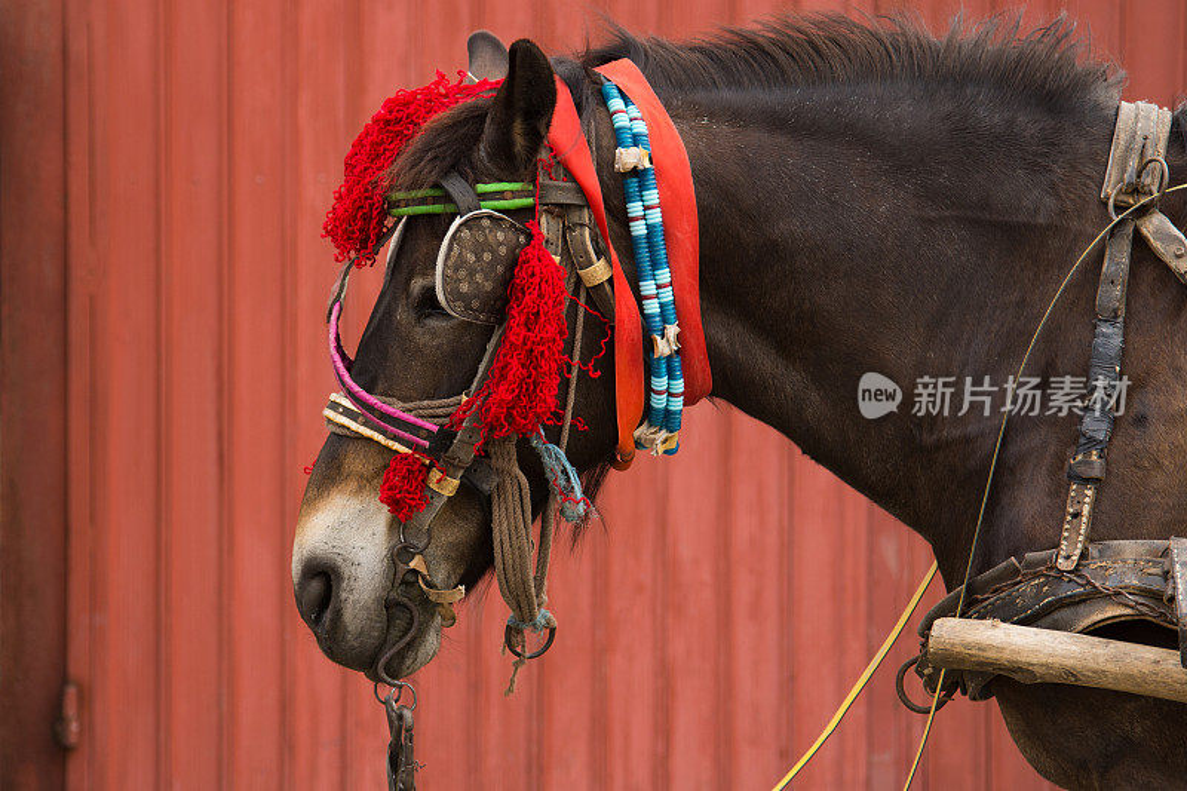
So how far away from us is the metal ring near column 398, row 641 in this picture in feet? Return JSON. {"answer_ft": 4.1}
Estimate the distance from the camera to the red tassel near column 525, row 349. Report lengths in feet. Return JSON. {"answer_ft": 3.9}
How far into the scene is the bridle near column 589, row 293, counting from the camera in feet? Return JSON. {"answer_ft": 4.1}
distance the red tassel near column 525, row 349 and the metal ring near column 398, row 641
Report lengths in feet. Return JSON. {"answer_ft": 1.0}
Not the pixel distance, the real one: how far is the bridle near column 589, row 293 from the point at column 856, row 181 in feet? Return JSON. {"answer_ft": 1.0}
What's the length of the vector from the point at column 505, row 169 to the point at column 549, row 120 in feet? Return JSON. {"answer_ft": 0.2}
